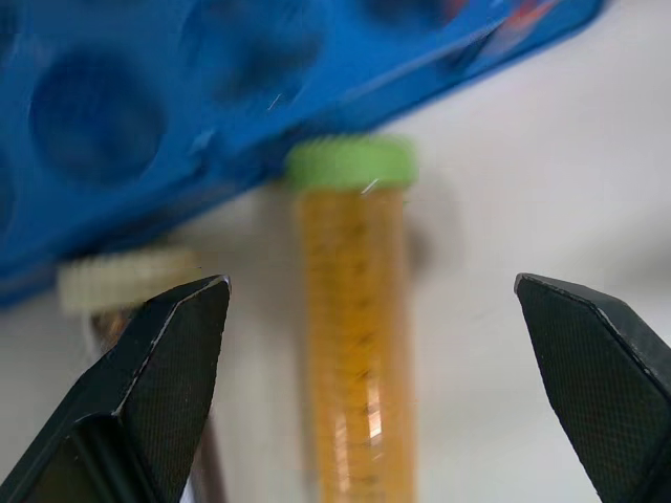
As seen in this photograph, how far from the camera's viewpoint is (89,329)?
113 mm

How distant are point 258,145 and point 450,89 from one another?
0.07 m

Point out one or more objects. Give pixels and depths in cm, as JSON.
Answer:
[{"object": "yellow tube", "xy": [353, 335], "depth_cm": 11.4}]

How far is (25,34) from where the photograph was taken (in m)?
0.09

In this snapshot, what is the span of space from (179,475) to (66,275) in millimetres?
66

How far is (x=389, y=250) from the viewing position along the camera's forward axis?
0.12 metres

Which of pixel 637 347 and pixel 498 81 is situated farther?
pixel 498 81

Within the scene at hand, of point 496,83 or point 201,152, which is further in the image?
point 496,83

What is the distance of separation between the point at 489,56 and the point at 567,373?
3.63 inches

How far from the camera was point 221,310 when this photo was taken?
97mm

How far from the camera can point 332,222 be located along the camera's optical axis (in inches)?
4.41

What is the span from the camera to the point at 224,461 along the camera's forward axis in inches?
5.47

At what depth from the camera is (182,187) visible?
0.329 feet

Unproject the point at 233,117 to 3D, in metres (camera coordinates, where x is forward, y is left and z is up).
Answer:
(0.093, 0.023, 0.030)

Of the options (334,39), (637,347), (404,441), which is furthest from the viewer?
(404,441)

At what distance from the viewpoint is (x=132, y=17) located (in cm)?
9.1

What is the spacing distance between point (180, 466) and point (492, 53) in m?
0.13

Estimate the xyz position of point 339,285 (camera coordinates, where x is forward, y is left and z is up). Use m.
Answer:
(0.114, -0.001, -0.009)
